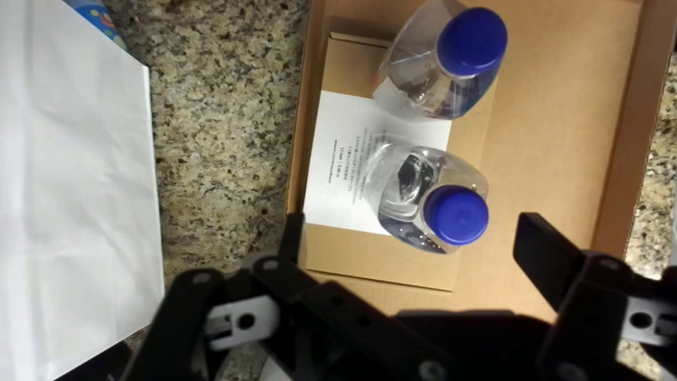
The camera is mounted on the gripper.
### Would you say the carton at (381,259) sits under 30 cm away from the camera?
nope

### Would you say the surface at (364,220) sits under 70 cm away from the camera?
yep

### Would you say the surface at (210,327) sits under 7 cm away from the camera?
nope

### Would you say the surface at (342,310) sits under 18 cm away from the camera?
yep

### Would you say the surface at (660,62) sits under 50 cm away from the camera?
yep

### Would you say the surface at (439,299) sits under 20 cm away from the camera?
nope

